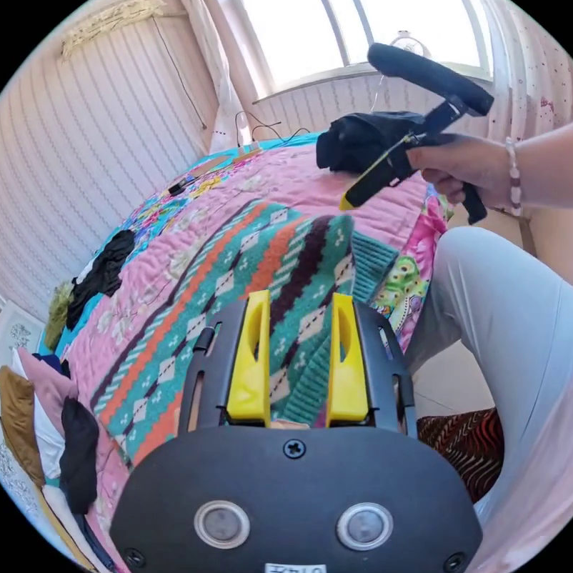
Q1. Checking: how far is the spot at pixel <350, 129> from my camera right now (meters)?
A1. ~0.487 m

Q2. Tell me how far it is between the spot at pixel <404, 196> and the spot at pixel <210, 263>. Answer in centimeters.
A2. ~49.7 cm

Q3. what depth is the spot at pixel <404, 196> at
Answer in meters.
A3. ~0.443 m

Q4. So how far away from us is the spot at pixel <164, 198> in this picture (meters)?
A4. ~1.308 m

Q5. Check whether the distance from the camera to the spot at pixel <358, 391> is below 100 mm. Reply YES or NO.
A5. YES

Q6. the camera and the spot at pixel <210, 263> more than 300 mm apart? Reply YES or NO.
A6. YES

